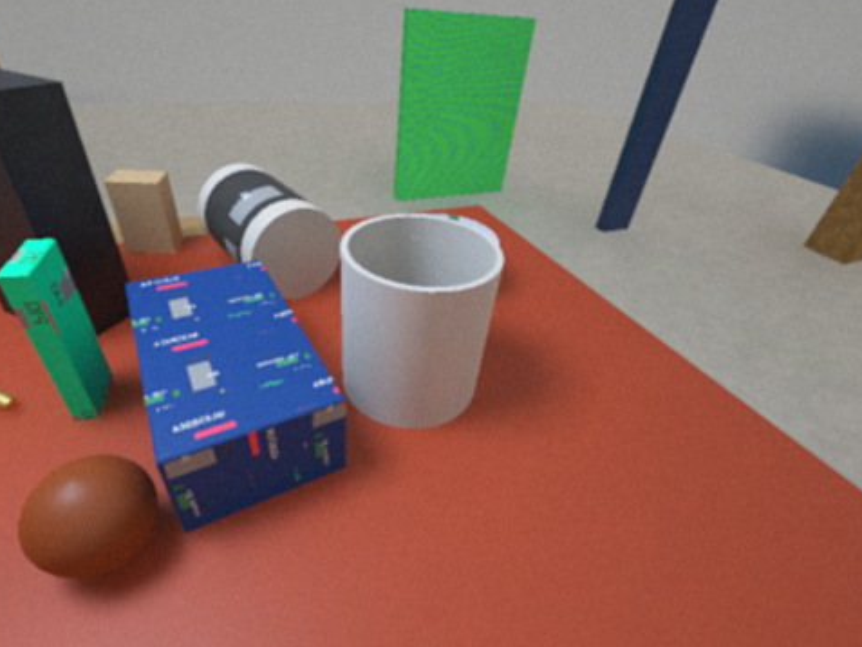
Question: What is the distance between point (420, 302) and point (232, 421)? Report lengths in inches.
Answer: 3.5

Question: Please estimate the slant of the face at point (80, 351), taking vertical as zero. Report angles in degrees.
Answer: 0

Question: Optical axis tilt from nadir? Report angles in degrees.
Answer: 54

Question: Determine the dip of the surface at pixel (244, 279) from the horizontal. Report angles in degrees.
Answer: 0

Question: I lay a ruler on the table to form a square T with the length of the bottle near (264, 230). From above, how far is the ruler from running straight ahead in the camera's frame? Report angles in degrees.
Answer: 49

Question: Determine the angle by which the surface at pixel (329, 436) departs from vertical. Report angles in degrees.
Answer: 0

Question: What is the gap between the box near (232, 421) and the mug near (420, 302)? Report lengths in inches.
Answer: 0.8

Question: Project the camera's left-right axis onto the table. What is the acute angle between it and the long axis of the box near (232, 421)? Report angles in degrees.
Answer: 58

